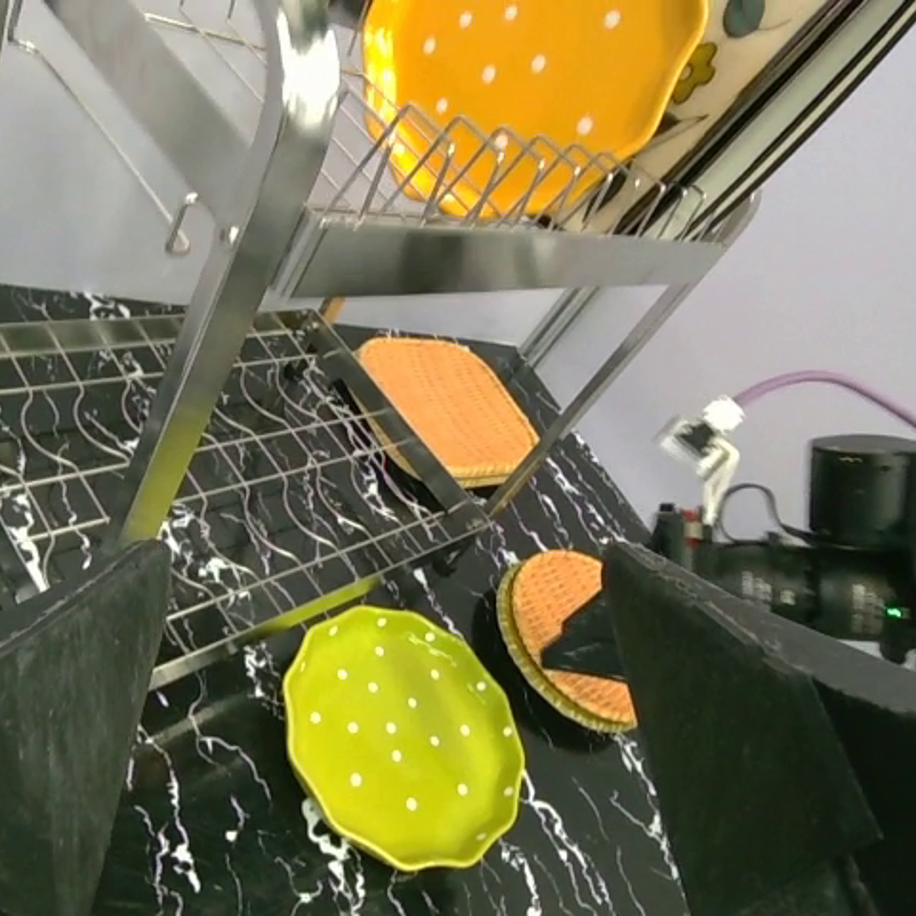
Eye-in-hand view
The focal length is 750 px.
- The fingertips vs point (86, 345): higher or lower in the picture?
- Lower
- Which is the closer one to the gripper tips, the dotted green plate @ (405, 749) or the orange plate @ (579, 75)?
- The orange plate
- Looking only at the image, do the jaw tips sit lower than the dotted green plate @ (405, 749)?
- No
